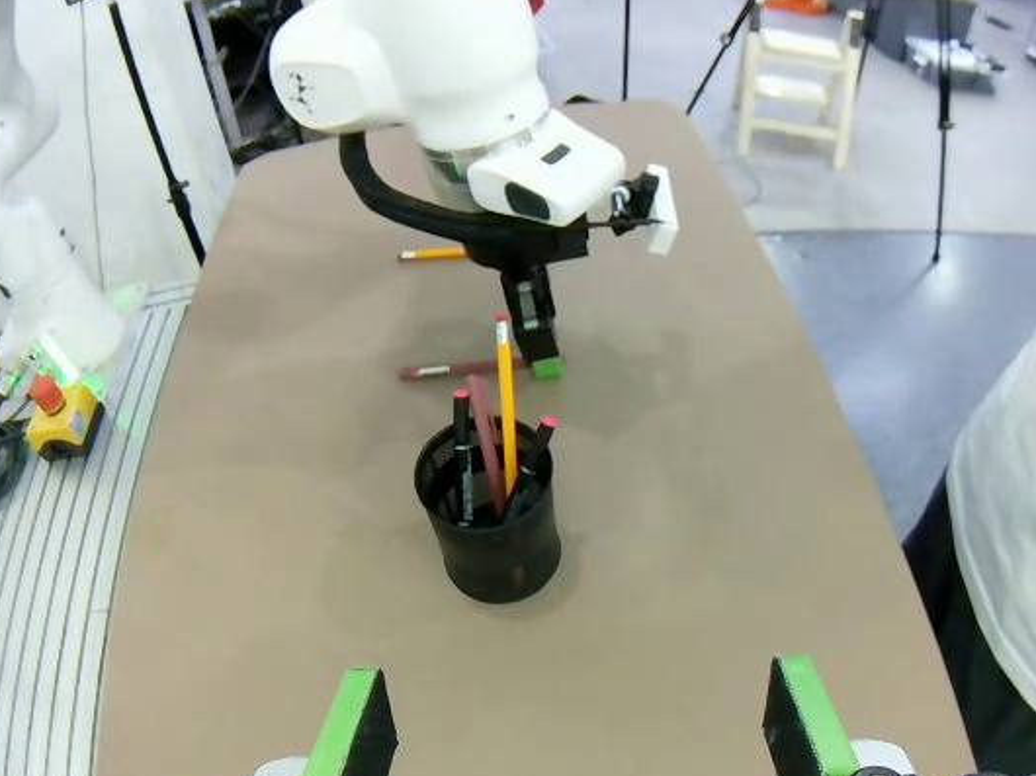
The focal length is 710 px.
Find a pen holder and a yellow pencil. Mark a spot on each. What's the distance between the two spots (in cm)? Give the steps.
Pen holder: pixel (499, 563), depth ≈ 42.9 cm
Yellow pencil: pixel (509, 378), depth ≈ 41.8 cm
Gap in the image plane ≈ 11.1 cm
Depth gap = 42.9 - 41.8 = 1.1 cm
Straight-line distance = √(gap in the image plane² + depth gap²) = √(11.1² + 1.1²) = 11.2 cm
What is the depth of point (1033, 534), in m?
0.493
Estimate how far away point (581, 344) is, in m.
0.605
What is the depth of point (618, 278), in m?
0.655
